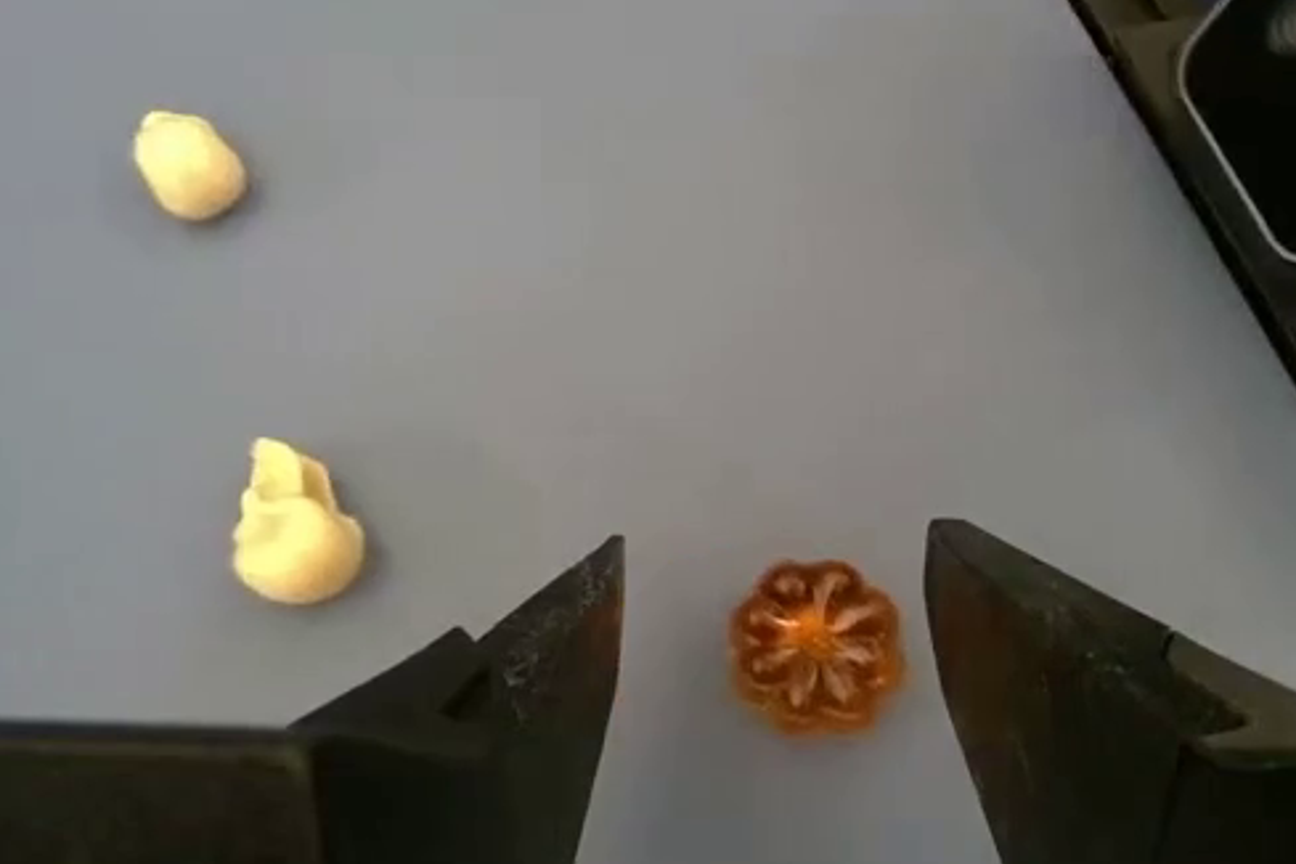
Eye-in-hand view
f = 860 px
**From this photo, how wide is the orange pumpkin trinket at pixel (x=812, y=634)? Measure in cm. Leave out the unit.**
2.2

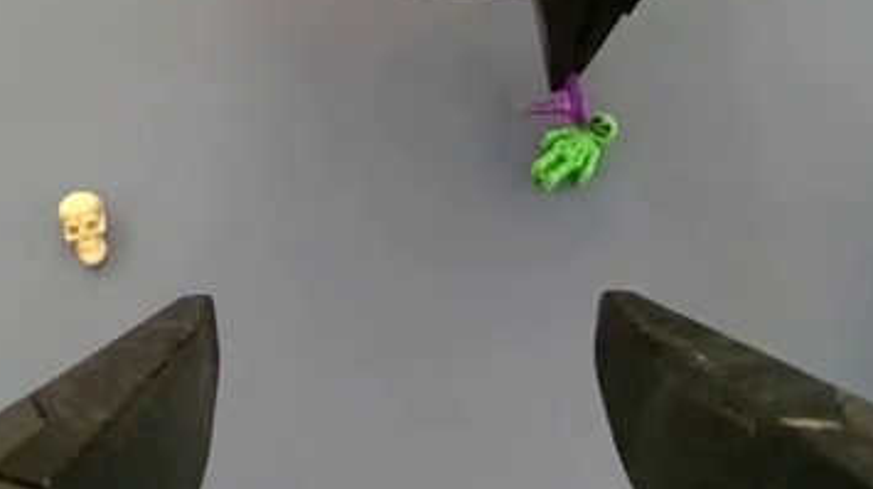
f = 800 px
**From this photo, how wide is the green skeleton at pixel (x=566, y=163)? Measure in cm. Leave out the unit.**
2.0

